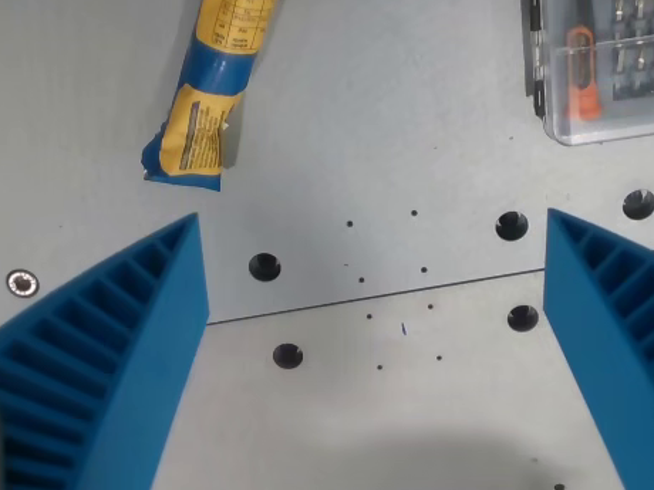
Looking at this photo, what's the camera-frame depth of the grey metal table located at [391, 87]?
44.3cm
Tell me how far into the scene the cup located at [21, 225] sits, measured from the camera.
I can't tell, because I don't see any cup.
